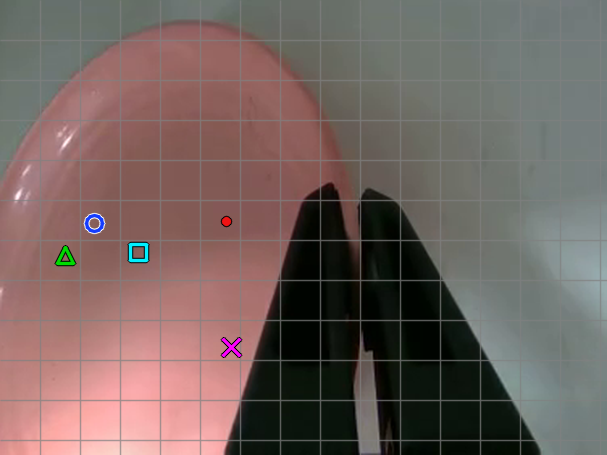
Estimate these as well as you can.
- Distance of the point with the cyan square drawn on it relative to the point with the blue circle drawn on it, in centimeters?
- 2.1 centimeters.
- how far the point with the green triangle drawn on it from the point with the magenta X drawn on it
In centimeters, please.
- 7.4 centimeters.
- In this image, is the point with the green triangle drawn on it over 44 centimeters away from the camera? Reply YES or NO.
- NO.
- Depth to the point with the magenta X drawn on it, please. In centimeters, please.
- 15.5 centimeters.
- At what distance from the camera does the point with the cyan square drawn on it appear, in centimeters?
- 17.5 centimeters.
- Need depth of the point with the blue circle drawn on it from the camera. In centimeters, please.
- 18.2 centimeters.
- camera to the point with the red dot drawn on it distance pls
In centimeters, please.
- 15.8 centimeters.
